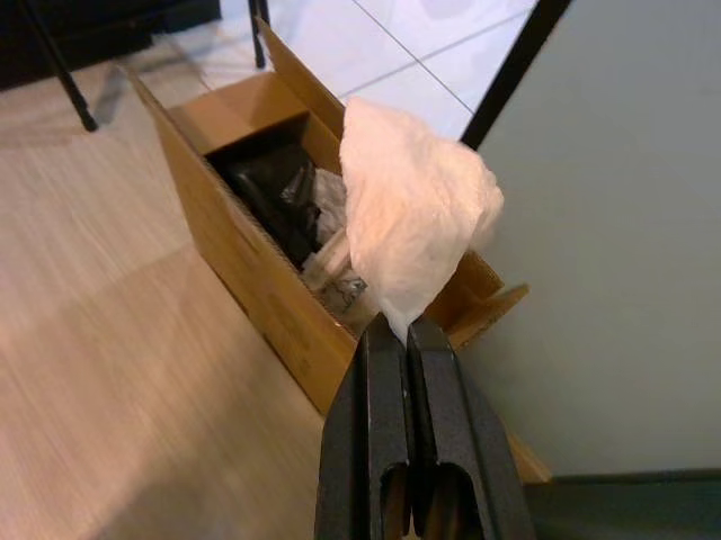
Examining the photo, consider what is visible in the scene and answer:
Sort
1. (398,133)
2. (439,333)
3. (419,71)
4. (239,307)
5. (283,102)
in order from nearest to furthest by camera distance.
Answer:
(439,333)
(398,133)
(283,102)
(239,307)
(419,71)

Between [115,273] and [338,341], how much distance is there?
540 mm

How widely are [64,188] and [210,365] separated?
17.13 inches

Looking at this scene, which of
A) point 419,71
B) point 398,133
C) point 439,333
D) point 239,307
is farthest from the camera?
point 419,71

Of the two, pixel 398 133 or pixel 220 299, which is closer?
pixel 398 133

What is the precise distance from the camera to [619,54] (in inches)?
12.71

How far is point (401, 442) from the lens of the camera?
68 millimetres

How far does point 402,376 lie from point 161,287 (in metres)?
0.787

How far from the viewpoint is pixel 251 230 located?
1.438ft

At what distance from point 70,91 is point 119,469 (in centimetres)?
64.4

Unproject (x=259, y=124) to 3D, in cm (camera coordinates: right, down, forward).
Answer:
(-12.5, -18.2, 58.1)

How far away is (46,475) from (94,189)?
48.3 cm

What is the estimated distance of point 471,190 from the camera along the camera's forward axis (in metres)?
0.112

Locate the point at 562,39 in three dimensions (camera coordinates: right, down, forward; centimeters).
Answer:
(15.7, -17.5, 34.8)

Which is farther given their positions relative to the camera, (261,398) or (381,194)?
(261,398)

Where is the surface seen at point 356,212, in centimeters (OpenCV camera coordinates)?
(0.0, -1.3, 11.0)

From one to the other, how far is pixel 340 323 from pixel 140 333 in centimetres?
50.0

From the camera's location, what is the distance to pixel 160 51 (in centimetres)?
100.6

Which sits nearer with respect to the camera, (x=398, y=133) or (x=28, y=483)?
(x=398, y=133)

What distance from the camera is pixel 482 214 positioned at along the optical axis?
0.109 meters

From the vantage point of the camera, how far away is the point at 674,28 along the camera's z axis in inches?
11.41

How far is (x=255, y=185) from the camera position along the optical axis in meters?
0.597

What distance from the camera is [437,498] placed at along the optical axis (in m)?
0.068
